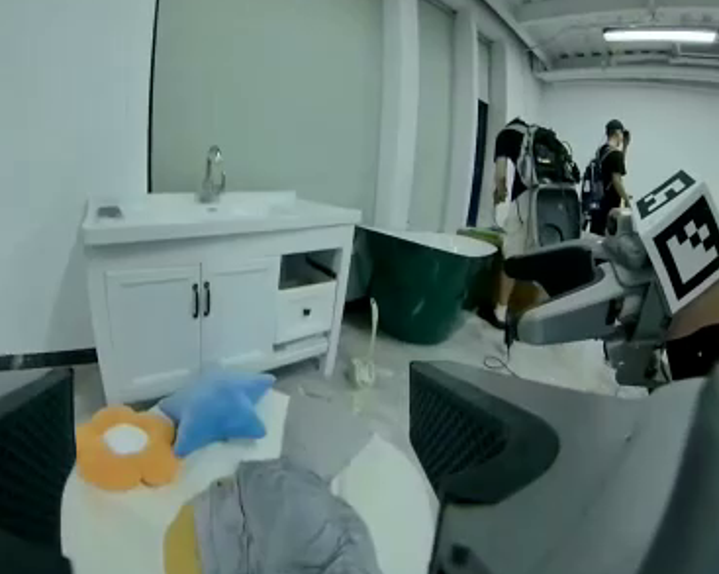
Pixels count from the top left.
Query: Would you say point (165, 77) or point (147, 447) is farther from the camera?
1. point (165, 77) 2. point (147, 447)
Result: 1.
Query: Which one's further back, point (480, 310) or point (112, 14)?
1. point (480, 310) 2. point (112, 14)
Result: 1.
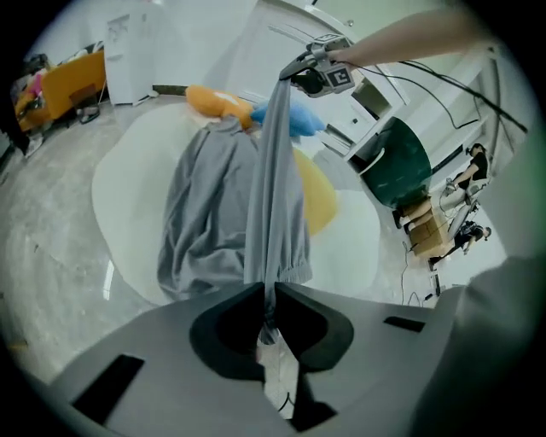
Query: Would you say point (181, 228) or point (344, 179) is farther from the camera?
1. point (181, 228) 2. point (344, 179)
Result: 2.
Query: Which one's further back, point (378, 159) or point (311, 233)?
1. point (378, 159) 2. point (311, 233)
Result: 1.
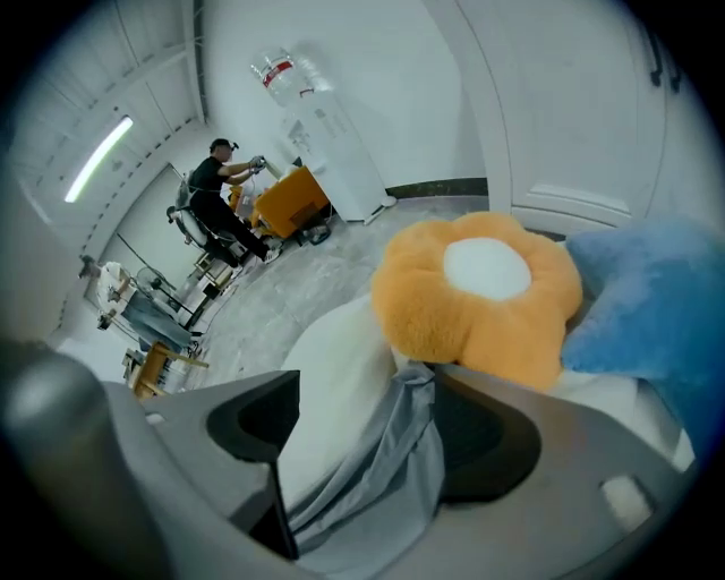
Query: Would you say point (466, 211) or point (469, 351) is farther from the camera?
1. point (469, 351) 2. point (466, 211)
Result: 2.
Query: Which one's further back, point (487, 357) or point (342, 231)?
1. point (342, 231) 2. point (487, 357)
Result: 1.
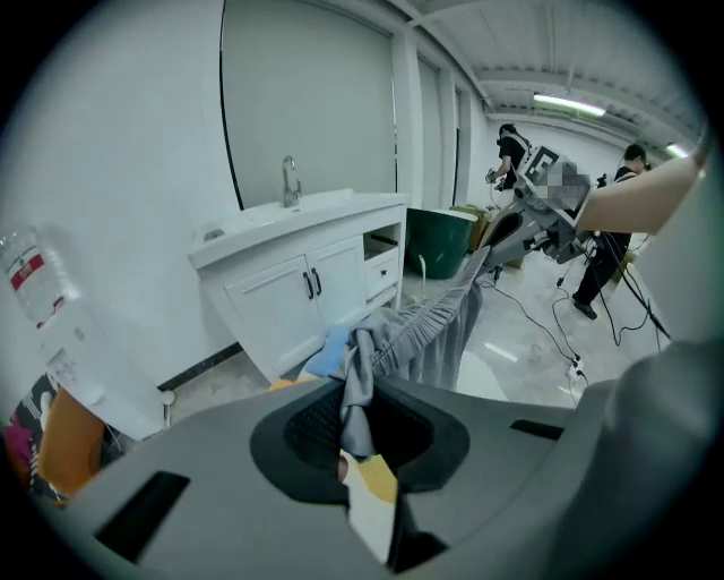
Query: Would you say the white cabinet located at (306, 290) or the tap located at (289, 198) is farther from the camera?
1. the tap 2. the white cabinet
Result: 1.
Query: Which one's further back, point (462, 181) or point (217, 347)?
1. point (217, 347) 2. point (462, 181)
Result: 2.
